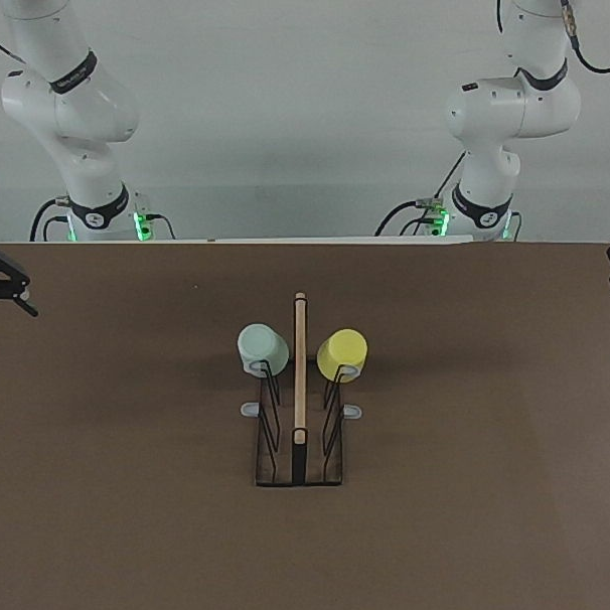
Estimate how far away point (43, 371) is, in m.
1.05
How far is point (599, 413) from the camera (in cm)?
102.4
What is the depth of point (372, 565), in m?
0.88
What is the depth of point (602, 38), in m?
1.55
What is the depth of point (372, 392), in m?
1.05
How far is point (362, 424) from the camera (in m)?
1.01
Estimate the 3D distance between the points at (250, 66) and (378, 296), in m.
0.81
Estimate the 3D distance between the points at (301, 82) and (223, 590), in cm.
131.0
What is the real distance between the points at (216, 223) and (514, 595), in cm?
150.2
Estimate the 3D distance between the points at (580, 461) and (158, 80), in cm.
135.8
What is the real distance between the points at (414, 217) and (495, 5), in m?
0.49
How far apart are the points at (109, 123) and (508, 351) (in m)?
0.81
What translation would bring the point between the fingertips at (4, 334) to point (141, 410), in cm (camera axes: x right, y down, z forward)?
11.0, 11.3, 24.6
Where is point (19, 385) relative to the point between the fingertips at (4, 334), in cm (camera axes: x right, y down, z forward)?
-10.1, 7.3, 27.0
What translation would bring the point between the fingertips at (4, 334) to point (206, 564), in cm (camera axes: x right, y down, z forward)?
23.8, 32.0, 10.2
